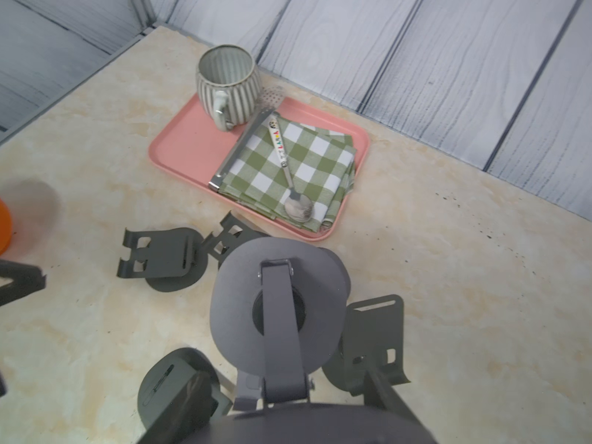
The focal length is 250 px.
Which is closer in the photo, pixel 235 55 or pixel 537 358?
pixel 537 358

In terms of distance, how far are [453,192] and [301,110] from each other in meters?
0.280

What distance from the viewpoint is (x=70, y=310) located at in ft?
0.925

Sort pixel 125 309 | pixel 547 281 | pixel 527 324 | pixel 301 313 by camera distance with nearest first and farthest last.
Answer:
pixel 301 313 → pixel 125 309 → pixel 527 324 → pixel 547 281

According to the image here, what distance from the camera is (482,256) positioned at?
0.358 m

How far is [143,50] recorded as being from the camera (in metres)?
0.491

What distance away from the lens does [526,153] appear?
1.324 feet

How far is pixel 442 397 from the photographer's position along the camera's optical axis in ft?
0.900

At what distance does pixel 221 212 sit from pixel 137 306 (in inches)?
5.88

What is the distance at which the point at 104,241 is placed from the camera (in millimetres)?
321

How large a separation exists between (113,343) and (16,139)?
1.163 feet

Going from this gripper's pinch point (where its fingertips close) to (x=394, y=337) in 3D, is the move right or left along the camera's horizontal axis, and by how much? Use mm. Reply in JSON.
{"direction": "right", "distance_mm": 90}

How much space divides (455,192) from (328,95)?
0.276m

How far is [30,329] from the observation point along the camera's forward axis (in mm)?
270

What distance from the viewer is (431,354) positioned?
0.293 metres

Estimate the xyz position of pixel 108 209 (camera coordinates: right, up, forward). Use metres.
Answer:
(-0.264, 0.016, 0.342)

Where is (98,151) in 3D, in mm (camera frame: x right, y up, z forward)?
(-306, 102, 382)

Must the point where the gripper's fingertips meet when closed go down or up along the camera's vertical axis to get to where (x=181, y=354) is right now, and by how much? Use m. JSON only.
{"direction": "down", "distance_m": 0.084}

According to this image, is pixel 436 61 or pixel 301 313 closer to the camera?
pixel 301 313

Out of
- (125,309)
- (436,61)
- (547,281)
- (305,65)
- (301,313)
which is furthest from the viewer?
(305,65)

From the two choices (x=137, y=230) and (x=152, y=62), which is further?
(x=152, y=62)

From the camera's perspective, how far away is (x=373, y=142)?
437mm

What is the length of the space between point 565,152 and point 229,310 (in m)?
0.511

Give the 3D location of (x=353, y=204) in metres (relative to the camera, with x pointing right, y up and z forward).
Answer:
(0.085, 0.023, 0.377)

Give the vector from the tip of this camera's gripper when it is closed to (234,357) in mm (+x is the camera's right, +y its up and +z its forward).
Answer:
(-33, -17, 47)

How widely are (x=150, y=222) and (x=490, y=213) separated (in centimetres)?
50.2

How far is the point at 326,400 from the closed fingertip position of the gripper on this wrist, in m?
0.215
